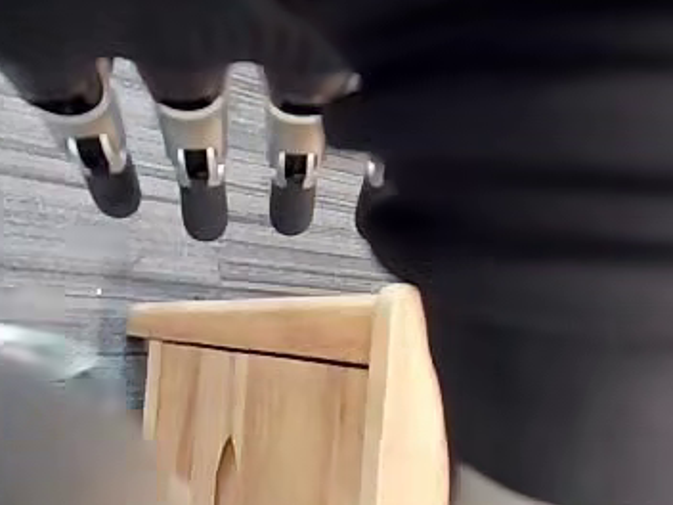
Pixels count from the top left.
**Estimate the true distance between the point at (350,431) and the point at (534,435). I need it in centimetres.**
19.3 centimetres.

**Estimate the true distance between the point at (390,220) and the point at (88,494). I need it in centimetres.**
7.0 centimetres.

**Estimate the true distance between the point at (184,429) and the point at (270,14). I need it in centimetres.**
36.8 centimetres.

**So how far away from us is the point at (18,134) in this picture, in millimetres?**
501 millimetres.

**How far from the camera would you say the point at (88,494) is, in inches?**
3.6 inches.

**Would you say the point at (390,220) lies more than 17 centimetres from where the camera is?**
Nope.

